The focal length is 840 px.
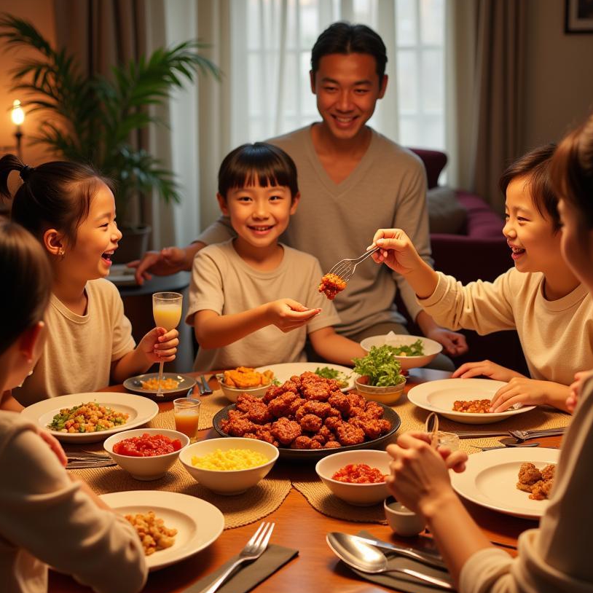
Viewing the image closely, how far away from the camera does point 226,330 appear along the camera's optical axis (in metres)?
2.53

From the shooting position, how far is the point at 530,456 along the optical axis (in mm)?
1715

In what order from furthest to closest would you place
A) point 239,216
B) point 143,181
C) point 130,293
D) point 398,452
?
point 143,181 → point 130,293 → point 239,216 → point 398,452

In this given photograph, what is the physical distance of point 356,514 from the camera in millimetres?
1538

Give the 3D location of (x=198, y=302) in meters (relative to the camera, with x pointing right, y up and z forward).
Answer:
(-0.31, -0.02, 2.66)

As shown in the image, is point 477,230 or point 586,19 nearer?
point 477,230

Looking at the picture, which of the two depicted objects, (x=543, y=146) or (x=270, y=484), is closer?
(x=270, y=484)

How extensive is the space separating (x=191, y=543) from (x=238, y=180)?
155 centimetres

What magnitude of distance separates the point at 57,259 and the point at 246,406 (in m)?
0.76

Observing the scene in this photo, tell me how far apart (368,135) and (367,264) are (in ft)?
1.66

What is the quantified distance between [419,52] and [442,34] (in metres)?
0.22

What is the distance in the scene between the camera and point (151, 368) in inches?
139

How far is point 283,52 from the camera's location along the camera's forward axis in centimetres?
661

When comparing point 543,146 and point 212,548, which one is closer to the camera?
point 212,548

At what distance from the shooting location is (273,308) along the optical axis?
92.9 inches

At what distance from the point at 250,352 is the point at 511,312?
0.84 meters

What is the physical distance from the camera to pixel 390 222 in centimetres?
321

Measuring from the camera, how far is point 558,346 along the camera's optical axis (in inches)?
85.9

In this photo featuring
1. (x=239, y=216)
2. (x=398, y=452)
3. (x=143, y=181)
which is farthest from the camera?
(x=143, y=181)

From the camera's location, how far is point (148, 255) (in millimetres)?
3020

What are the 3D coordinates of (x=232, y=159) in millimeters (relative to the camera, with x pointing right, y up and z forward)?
(-212, 452, 2750)

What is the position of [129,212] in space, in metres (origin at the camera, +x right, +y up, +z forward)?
(-1.30, 0.65, 6.49)

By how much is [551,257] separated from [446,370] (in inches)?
40.1
